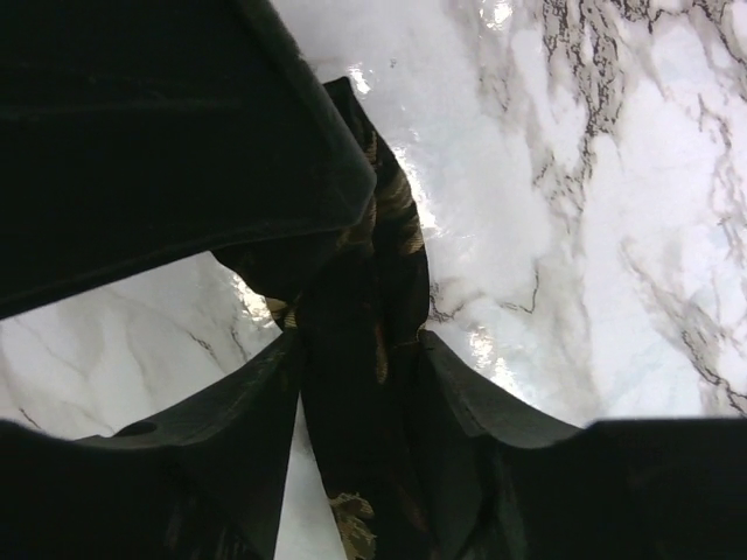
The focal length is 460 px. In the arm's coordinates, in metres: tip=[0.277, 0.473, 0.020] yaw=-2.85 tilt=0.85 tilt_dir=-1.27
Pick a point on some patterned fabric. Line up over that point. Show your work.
Patterned fabric: at (358, 312)
Going straight down, the gripper lands at: (357, 342)
Error right in the picture ≈ 0.001 m
Error up in the picture ≈ 0.011 m
Picture right, in the arm's axes = (cos(yaw), sin(yaw)) = (cos(-2.85), sin(-2.85)) = (-0.958, -0.287)
Picture up, in the arm's axes = (-sin(yaw), cos(yaw)) = (0.287, -0.958)
Move = error right × picture right + error up × picture up = 0.001 × (-0.958, -0.287) + 0.011 × (0.287, -0.958) = (0.002, -0.011) m
Target = tip + move = (0.277, 0.473) + (0.002, -0.011) = (0.279, 0.462) m
Length of the move = √(0.002² + (-0.011)²) = 0.011 m
Already lined up (within 0.02 m)? 0.011 < 0.02, so yes
